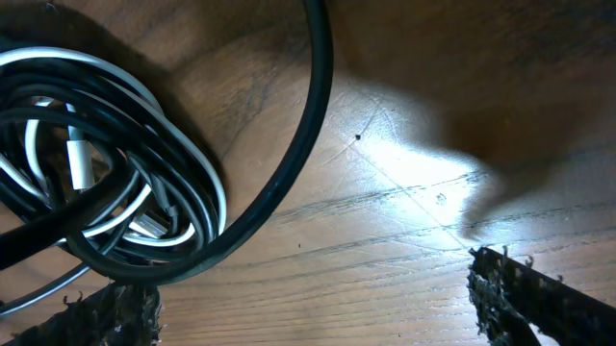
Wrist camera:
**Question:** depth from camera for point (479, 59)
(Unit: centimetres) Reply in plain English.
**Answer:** The estimated depth of point (479, 59) from the camera is 7.6 centimetres.

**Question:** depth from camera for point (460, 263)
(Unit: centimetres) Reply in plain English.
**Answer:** The estimated depth of point (460, 263) from the camera is 11.2 centimetres.

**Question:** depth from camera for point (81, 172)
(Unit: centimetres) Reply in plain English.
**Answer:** The estimated depth of point (81, 172) from the camera is 11.3 centimetres.

